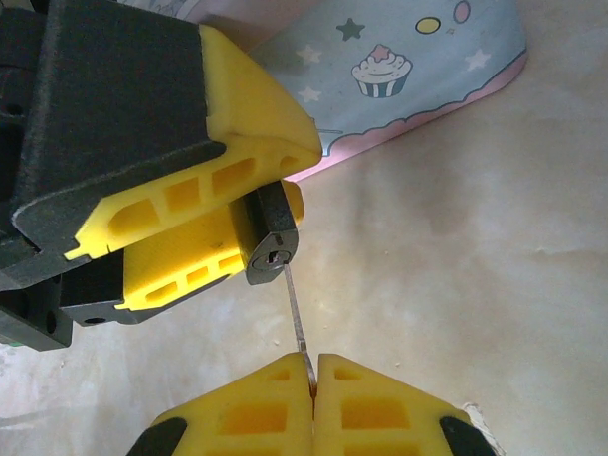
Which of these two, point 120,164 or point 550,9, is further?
point 550,9

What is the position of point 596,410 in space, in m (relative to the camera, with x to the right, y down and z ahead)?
(0.061, 0.038, 0.080)

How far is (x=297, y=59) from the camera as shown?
0.12 metres

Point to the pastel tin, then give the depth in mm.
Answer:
[416,57], 113 mm

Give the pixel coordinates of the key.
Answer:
(297,320)

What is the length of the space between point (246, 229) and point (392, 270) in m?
0.05

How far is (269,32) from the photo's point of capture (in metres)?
0.11

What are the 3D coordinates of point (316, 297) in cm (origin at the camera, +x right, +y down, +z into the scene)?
(0.5, 2.5, 13.9)

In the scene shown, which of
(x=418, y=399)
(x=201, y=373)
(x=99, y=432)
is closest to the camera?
(x=418, y=399)

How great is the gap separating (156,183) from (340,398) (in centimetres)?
5.6

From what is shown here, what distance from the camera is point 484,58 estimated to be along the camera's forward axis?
111 millimetres

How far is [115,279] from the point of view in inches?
4.46

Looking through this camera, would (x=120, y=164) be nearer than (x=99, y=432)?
Yes

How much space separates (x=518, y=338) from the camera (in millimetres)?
94

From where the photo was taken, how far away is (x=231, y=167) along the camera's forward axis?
0.09 meters

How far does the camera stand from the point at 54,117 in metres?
0.08

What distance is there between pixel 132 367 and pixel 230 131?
0.547 feet

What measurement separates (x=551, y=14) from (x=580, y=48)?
1.7 centimetres

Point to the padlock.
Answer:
(270, 235)

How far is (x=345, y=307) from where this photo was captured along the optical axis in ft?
0.42
